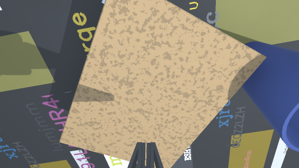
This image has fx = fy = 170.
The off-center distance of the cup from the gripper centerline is 0.100 m right.
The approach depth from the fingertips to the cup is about 0.035 m.
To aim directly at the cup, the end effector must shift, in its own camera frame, up.
